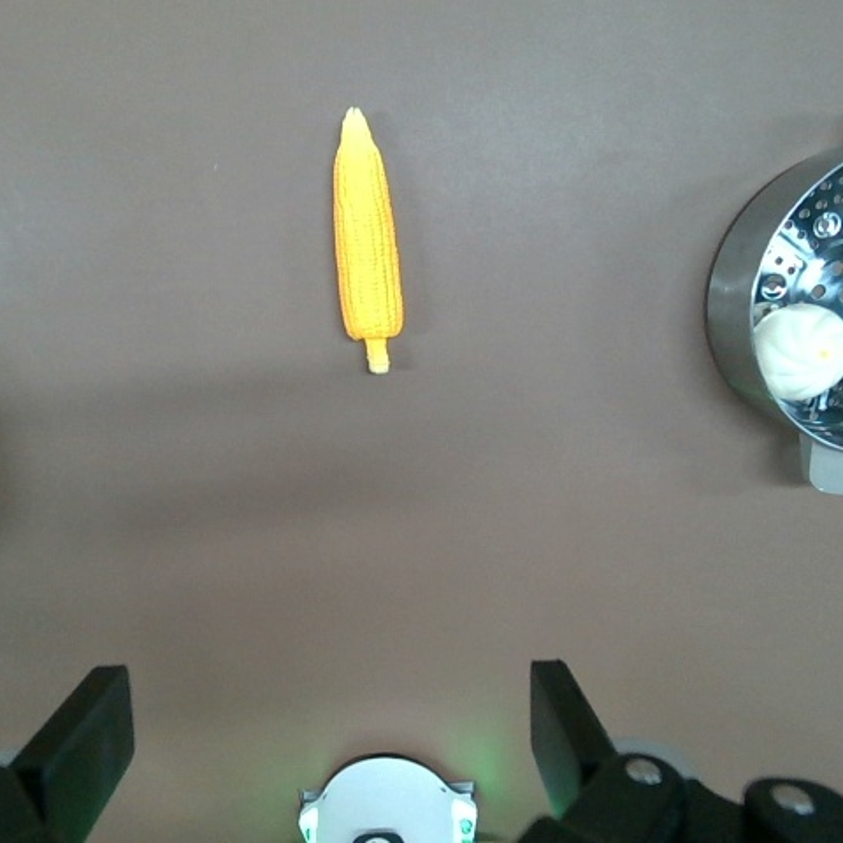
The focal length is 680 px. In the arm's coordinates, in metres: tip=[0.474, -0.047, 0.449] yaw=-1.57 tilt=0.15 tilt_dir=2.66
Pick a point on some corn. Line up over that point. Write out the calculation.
Corn: pixel (369, 223)
Going straight down, the gripper lands at: (396, 366)
Gap right in the image ~ -0.020 m
Gap up in the image ~ 0.119 m
Image right, in the arm's axes = (cos(yaw), sin(yaw)) = (cos(-1.57), sin(-1.57)) = (0.001, -1.000)
Image up, in the arm's axes = (-sin(yaw), cos(yaw)) = (1.000, 0.001)
Move = gap right * image right + gap up * image up = -0.020 * (0.001, -1.000) + 0.119 * (1.000, 0.001) = (0.119, 0.020) m
New position = tip + move = (0.474, -0.047) + (0.119, 0.020) = (0.593, -0.027) m
Length of the move = sqrt(0.119**2 + 0.020**2) = 0.121 m
Lined up already (within 0.02 m)? 0.121 >= 0.02, so no
